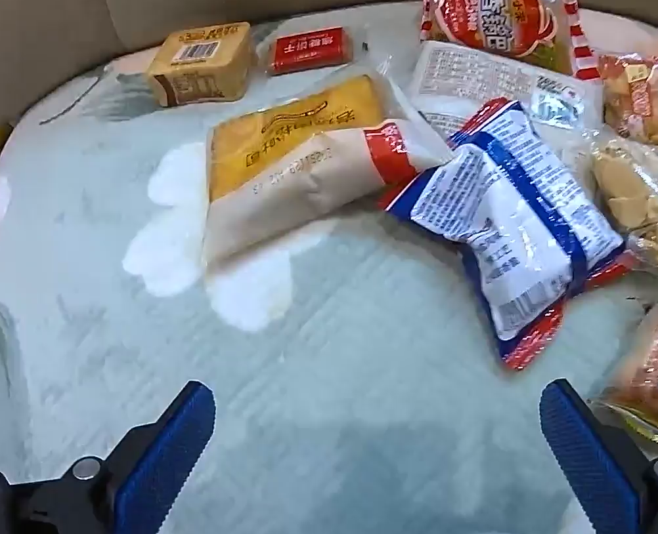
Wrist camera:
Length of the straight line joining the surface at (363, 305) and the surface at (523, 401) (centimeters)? about 8.7 cm
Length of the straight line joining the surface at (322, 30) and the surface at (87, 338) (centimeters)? about 26.6 cm
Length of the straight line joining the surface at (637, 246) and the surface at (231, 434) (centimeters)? about 21.3 cm
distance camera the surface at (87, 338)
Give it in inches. about 8.1 in
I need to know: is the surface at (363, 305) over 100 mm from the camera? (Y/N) Y
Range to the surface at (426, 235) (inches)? about 7.9 in
